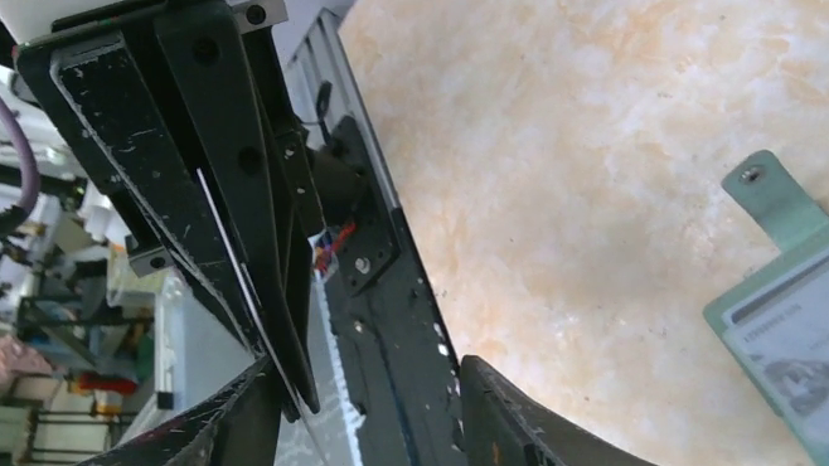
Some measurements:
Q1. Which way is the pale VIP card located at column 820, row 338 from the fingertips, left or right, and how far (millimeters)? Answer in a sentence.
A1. Taken left-right from the claw, the pale VIP card located at column 820, row 338 is located 177 mm to the right.

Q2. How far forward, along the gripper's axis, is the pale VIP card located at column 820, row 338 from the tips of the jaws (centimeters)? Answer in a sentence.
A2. To be level with the pale VIP card located at column 820, row 338, the gripper must still advance 4.3 cm.

